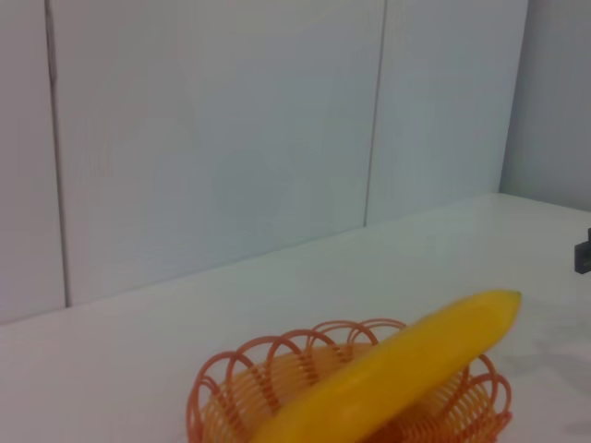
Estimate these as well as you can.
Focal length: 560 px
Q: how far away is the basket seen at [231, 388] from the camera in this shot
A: About 294 millimetres from the camera.
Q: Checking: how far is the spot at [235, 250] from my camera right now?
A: The spot at [235, 250] sits about 579 millimetres away.
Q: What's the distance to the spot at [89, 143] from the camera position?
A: Looks like 439 millimetres.
